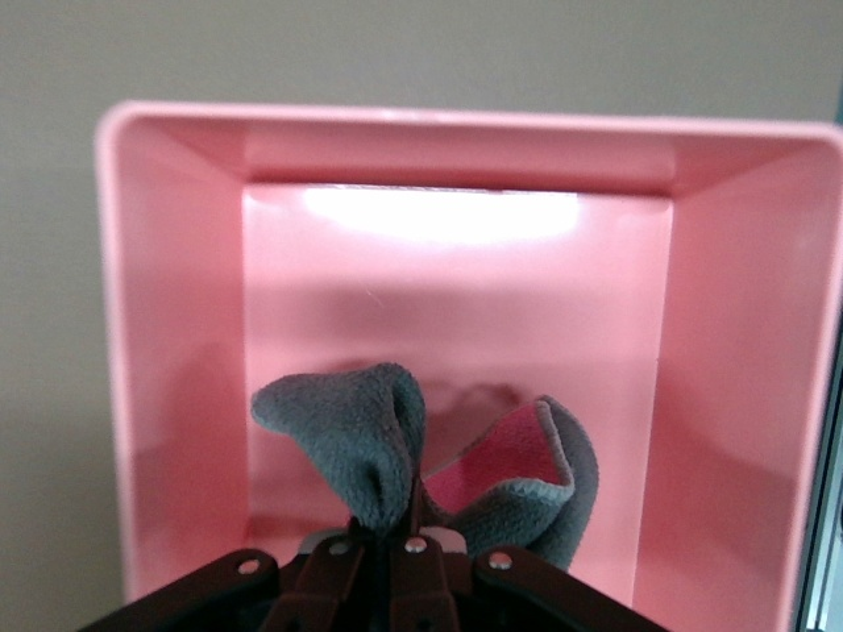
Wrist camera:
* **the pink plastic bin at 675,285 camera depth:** 26.0 centimeters
